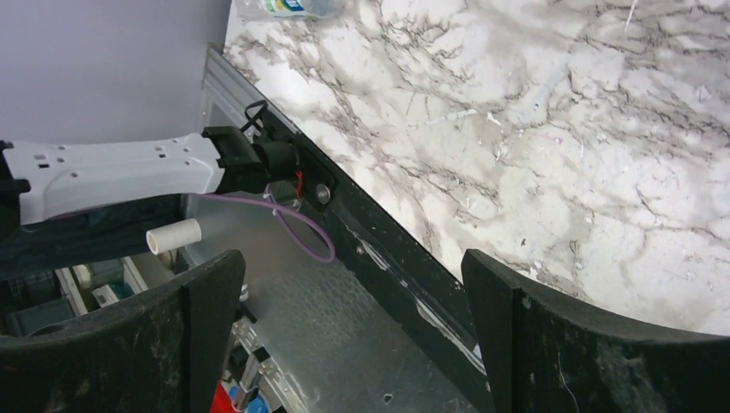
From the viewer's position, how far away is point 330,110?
52.0 cm

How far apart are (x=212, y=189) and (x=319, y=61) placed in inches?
8.85

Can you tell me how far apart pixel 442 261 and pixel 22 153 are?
43.1 centimetres

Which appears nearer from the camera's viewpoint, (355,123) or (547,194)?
(547,194)

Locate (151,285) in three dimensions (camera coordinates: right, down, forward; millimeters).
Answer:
(-1270, 448, 2178)

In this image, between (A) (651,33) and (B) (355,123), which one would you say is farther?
(B) (355,123)

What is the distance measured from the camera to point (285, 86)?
1.877 feet

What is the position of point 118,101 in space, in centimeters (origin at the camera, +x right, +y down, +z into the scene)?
(-43.7, -18.9, 64.7)

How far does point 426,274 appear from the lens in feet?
1.561

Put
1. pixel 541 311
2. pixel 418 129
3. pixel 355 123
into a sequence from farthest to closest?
pixel 355 123, pixel 418 129, pixel 541 311

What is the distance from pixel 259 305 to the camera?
0.796 meters

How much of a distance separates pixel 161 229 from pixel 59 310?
159.0cm

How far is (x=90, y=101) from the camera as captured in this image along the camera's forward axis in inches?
24.30

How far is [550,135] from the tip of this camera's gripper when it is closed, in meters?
0.273

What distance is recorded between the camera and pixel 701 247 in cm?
28.7

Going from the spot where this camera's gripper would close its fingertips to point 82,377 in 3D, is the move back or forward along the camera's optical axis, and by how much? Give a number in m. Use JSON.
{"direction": "back", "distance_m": 0.086}

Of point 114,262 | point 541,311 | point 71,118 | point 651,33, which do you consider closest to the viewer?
point 541,311

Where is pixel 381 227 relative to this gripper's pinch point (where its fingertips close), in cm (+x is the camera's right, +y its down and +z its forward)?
(2.6, 0.7, 35.9)

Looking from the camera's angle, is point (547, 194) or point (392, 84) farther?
point (392, 84)

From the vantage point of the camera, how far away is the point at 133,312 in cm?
8.3

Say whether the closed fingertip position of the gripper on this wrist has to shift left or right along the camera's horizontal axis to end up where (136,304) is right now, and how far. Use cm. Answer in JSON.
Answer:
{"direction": "left", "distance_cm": 4.9}

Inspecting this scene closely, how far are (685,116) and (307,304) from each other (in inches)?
22.79

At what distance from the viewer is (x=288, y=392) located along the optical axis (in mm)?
803

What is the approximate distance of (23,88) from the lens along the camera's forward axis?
0.546m

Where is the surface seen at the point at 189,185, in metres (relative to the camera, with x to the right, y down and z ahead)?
(-0.210, -0.028, 0.438)

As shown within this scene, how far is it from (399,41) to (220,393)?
0.976m

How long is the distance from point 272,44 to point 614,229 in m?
0.514
